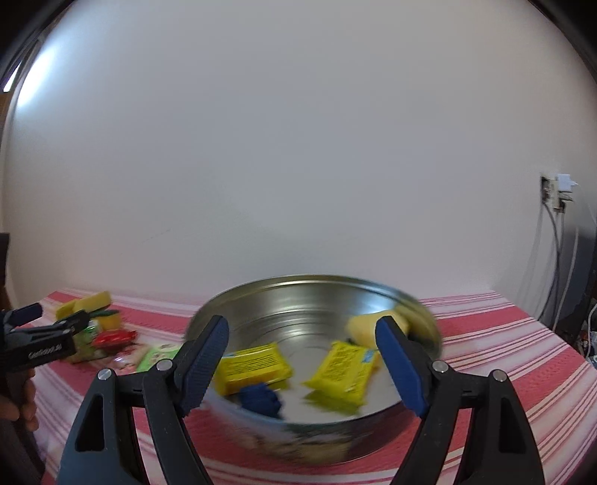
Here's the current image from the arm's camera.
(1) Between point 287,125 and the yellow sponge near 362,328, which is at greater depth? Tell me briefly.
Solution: point 287,125
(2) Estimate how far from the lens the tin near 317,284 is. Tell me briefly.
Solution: It's about 32.3 cm away.
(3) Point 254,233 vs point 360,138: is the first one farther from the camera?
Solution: Yes
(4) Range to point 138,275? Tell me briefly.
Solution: Approximately 38.8 cm.
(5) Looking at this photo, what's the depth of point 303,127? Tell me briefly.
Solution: Looks like 30.3 cm.
